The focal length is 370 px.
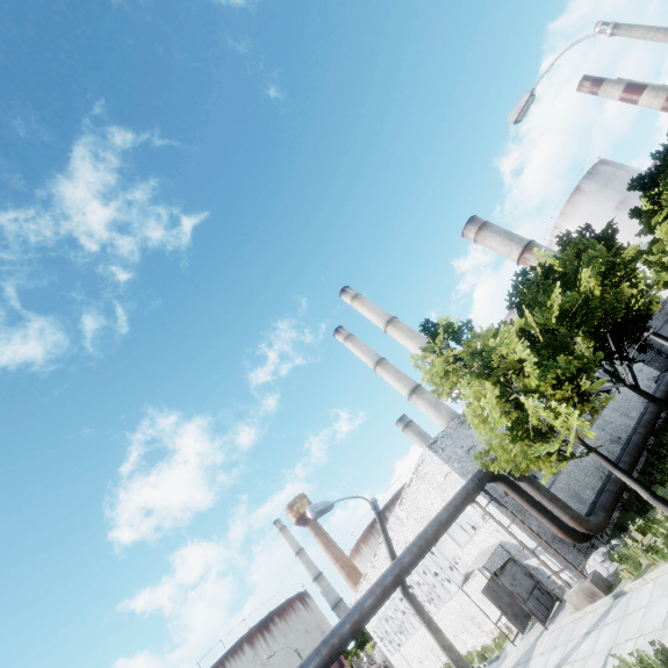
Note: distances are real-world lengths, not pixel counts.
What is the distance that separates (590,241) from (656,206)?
23.8ft

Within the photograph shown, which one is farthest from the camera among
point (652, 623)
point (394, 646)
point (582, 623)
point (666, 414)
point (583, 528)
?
point (394, 646)

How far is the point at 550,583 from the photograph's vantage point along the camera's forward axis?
51.0 ft

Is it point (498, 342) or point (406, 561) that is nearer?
point (406, 561)

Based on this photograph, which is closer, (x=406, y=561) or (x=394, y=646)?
(x=406, y=561)

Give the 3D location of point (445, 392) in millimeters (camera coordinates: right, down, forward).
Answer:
(4390, 2263, 14294)

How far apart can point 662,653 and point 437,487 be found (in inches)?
462

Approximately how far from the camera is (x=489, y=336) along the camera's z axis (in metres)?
14.1

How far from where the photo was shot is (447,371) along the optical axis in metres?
14.5

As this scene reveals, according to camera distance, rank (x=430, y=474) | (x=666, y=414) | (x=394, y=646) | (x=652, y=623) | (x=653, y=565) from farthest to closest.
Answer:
(x=394, y=646) → (x=666, y=414) → (x=430, y=474) → (x=653, y=565) → (x=652, y=623)

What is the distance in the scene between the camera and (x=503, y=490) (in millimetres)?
17047

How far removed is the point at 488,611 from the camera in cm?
1940

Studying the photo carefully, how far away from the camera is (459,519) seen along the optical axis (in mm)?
42501

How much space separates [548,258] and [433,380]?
10533mm

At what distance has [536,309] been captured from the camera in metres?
14.5

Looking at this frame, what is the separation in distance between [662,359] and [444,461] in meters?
21.4

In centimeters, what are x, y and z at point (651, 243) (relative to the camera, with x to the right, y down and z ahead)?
(2329, -660, 2671)

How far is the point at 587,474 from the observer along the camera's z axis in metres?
18.2

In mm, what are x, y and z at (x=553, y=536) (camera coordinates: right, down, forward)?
(9497, 8687, 15673)

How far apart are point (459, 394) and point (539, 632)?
10520 millimetres

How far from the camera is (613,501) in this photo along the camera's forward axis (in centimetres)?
1483

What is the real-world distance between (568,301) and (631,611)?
10.0 m

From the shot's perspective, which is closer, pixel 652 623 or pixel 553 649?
pixel 652 623
